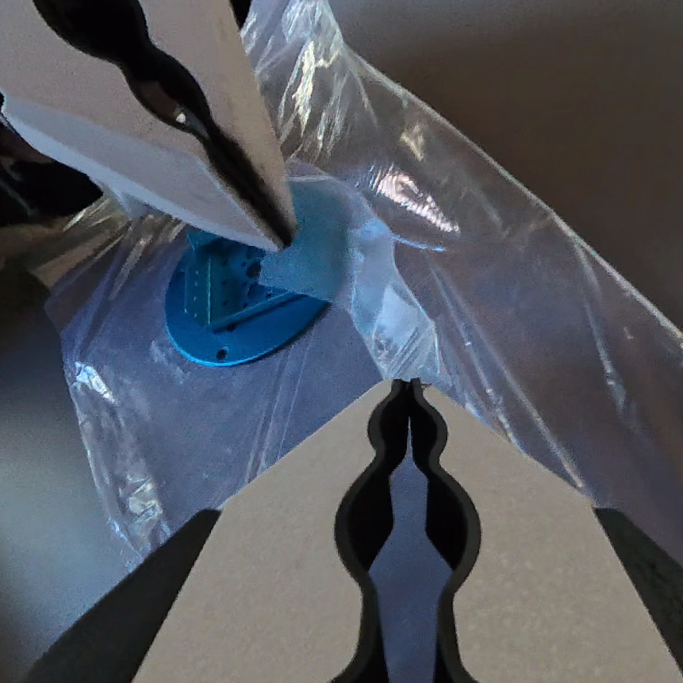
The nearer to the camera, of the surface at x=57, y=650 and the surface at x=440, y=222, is the surface at x=57, y=650.
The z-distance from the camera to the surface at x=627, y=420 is fifteen centimetres.
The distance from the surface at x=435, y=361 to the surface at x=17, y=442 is eighteen centimetres.
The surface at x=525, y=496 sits nine centimetres from the camera.
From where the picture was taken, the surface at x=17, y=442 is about twenty-seven centimetres away.
